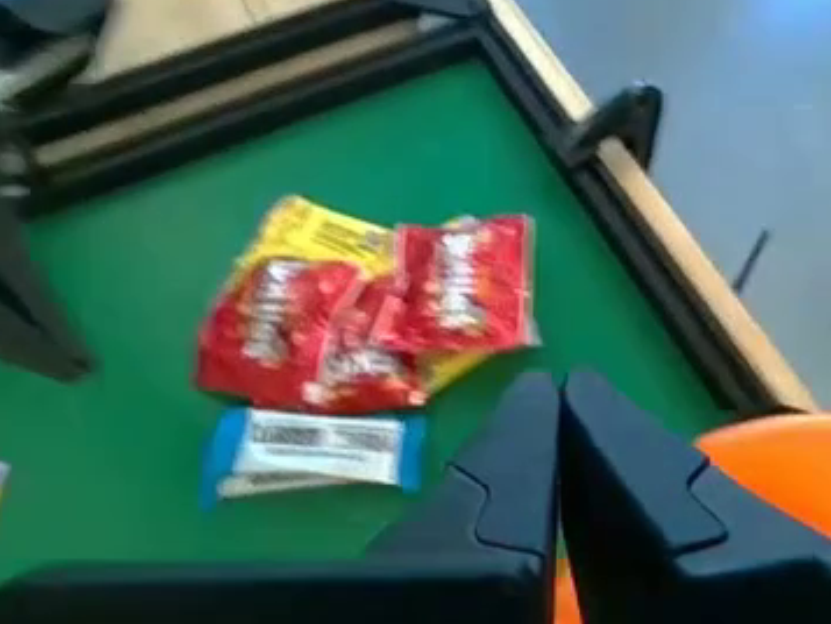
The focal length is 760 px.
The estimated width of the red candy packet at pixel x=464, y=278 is 6.9 centimetres.
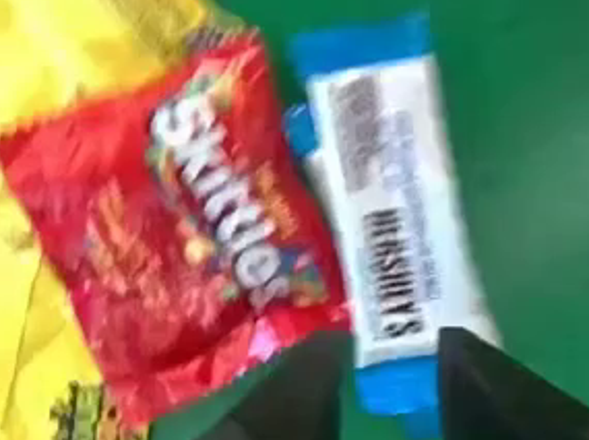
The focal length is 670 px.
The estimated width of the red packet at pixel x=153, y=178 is 6.5 centimetres.
